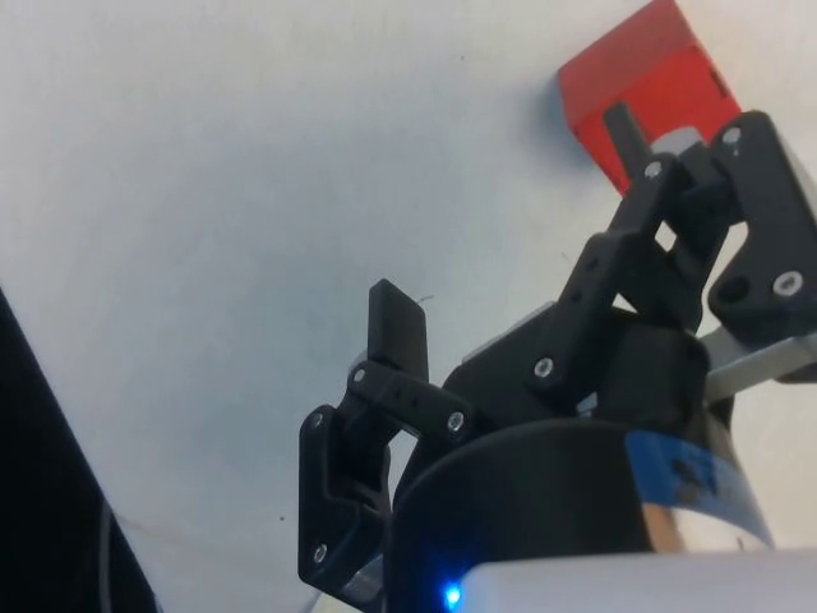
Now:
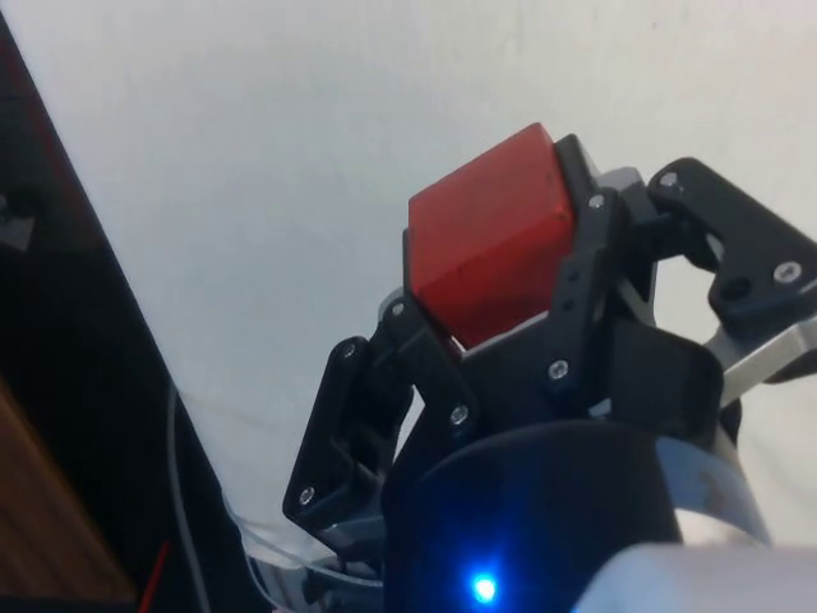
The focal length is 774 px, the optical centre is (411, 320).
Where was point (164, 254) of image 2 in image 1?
[70, 285]
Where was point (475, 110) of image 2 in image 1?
[534, 81]
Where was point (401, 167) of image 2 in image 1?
[417, 167]
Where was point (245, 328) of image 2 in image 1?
[186, 389]
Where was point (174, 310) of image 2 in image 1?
[86, 363]
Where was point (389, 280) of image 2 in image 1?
hidden
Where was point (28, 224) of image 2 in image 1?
out of view
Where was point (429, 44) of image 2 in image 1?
out of view
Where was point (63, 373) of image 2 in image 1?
out of view
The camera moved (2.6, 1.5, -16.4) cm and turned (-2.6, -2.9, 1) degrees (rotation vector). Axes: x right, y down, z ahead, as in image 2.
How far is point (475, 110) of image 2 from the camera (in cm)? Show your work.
Match in image 1: (534, 81)
Lens distortion: small
Without the rotation = (534, 81) rotated by (2.6, 2.9, -1) degrees = (572, 37)
Shift in x = 572 − 475 = 97 px
Pixels from centre = 572 − 411 = 161 px
Depth = (focal length × move right − pixels from centre × move ahead) ÷ shift = (774 × 2.6 − 161 × (-16.4)) ÷ 97 = (2012.4 − (-2640.4)) ÷ 97 = 4652.8 ÷ 97 = 48.0 cm
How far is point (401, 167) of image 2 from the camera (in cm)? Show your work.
Match in image 1: (417, 167)
Lens distortion: small
Without the rotation = (417, 167) rotated by (2.6, 2.9, -1) degrees = (453, 129)
Shift in x = 453 − 401 = 52 px
Pixels from centre = 453 − 411 = 42 px
Depth = (focal length × move right − pixels from centre × move ahead) ÷ shift = (774 × 2.6 − 42 × (-16.4)) ÷ 52 = (2012.4 − (-688.8)) ÷ 52 = 2701.2 ÷ 52 = 51.9 cm
